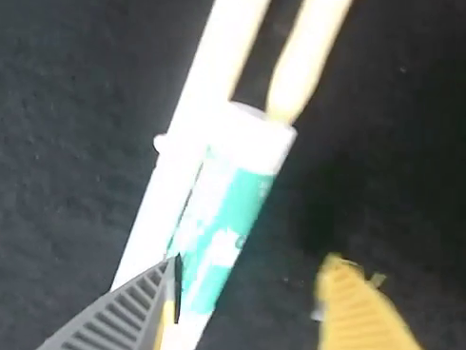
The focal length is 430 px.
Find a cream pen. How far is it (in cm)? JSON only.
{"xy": [312, 38], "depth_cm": 11.3}
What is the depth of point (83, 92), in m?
0.124
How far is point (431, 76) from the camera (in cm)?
11.3
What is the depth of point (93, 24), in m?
0.117
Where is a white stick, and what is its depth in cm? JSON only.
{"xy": [204, 87], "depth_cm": 12.0}
